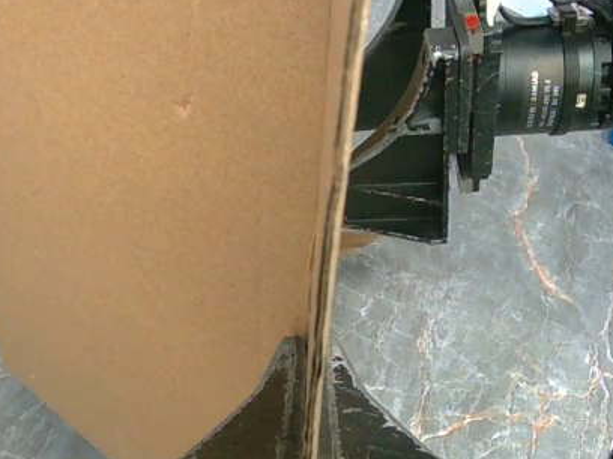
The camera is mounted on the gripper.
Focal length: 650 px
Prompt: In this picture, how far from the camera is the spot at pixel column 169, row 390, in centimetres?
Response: Somewhere near 20.2 centimetres.

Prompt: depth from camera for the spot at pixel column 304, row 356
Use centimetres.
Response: The camera is 12.9 centimetres from the spot at pixel column 304, row 356.

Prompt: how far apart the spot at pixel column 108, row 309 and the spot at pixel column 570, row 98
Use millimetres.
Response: ~227 millimetres

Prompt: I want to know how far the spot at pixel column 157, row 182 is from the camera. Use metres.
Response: It's roughly 0.145 metres from the lens.

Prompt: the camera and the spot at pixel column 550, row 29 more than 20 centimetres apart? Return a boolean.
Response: true

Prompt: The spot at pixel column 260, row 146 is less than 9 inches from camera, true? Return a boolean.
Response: true

